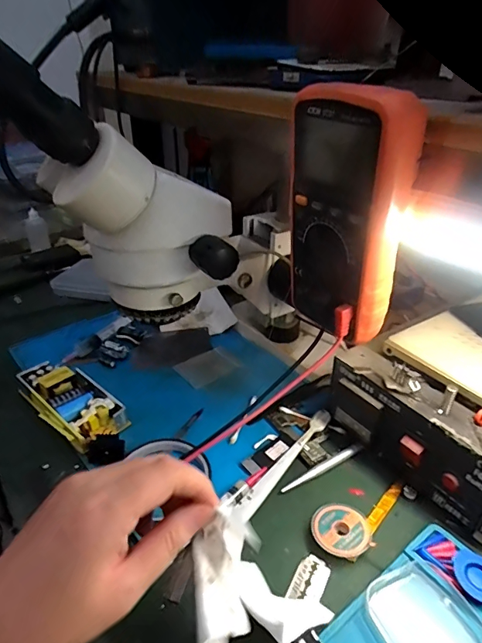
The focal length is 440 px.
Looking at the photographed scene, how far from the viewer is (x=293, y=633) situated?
28.4cm

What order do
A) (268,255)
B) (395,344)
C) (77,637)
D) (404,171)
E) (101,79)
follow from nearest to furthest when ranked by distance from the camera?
(77,637) < (404,171) < (395,344) < (268,255) < (101,79)

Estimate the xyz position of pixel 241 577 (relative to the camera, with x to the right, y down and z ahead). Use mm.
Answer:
(0, 160, 273)

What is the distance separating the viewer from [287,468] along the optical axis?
1.308ft

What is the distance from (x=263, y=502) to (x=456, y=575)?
0.150m

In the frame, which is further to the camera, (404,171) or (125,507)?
(404,171)

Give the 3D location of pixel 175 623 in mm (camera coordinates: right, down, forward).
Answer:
(-45, 208, 301)

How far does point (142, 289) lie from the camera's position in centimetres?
38.4

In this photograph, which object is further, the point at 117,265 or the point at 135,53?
the point at 135,53

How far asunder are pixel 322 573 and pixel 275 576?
0.036 meters

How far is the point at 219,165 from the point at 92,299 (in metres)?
0.431

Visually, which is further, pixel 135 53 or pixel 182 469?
pixel 135 53

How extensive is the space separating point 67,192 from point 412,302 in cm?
46.6

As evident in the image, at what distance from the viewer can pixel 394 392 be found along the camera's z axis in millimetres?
367

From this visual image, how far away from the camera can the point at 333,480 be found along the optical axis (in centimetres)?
39.5

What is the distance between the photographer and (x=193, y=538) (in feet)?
0.833

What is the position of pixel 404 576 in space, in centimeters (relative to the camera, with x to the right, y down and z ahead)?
(11.9, 18.5, 31.7)

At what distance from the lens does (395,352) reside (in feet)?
1.315

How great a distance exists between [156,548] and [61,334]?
16.07 inches

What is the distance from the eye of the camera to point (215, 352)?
0.552 metres

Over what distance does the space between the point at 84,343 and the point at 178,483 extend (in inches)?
13.52

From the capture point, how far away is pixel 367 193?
27.8 centimetres

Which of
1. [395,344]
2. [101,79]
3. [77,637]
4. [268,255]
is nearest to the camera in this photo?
[77,637]
